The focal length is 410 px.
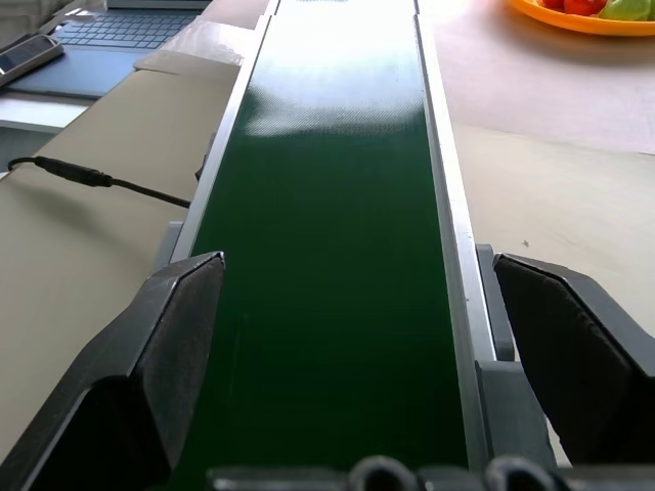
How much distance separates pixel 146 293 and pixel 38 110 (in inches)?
19.12

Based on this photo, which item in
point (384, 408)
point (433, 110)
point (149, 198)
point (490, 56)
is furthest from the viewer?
point (490, 56)

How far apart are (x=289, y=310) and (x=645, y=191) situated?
0.183 meters

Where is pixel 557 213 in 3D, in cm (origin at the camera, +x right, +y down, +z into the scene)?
(10.7, -1.6, 18.6)

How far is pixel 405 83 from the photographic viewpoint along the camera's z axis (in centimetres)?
18.5

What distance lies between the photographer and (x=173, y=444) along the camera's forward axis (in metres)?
0.067

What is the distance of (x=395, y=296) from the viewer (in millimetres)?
120

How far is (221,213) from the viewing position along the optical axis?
0.143 m

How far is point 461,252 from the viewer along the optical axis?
125 mm

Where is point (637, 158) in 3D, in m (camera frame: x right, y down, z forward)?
(0.160, -0.046, 0.204)

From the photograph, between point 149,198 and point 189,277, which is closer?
point 189,277

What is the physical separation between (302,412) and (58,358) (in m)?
0.122

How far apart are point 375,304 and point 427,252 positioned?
0.085 ft

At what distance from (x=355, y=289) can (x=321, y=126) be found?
3.10 inches

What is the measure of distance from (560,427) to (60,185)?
10.57 inches

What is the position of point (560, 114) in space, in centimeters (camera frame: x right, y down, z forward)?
(13.7, -7.8, 23.4)

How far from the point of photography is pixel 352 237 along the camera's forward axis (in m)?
0.134

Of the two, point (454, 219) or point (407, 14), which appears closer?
point (454, 219)

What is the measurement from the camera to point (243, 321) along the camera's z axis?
4.56 inches

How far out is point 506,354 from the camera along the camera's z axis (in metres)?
0.097

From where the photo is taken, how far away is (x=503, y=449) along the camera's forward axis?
78mm

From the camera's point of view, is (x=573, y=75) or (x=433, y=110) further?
(x=573, y=75)

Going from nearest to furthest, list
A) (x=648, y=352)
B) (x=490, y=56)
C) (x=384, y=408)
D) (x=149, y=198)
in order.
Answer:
(x=648, y=352) → (x=384, y=408) → (x=149, y=198) → (x=490, y=56)
